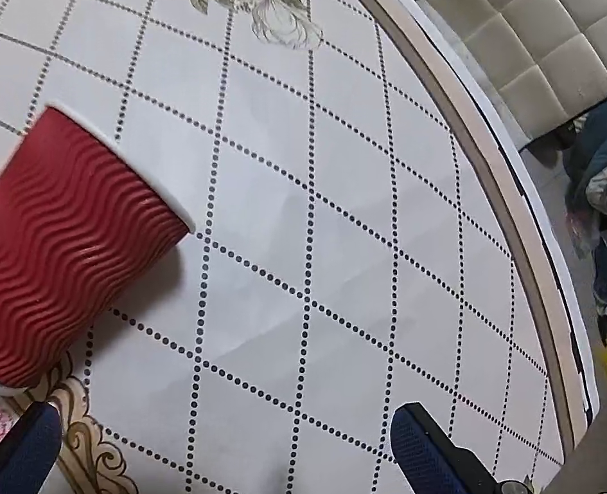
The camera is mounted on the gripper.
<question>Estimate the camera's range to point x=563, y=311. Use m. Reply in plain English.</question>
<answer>Maybe 0.302 metres.</answer>
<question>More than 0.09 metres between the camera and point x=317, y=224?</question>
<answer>Yep.</answer>
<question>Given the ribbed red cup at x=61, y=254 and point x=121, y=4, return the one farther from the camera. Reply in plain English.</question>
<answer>Point x=121, y=4, I'd say.</answer>
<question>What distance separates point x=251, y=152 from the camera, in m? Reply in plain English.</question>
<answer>It's 0.227 metres away.</answer>
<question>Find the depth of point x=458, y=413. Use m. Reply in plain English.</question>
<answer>About 0.243 metres.</answer>
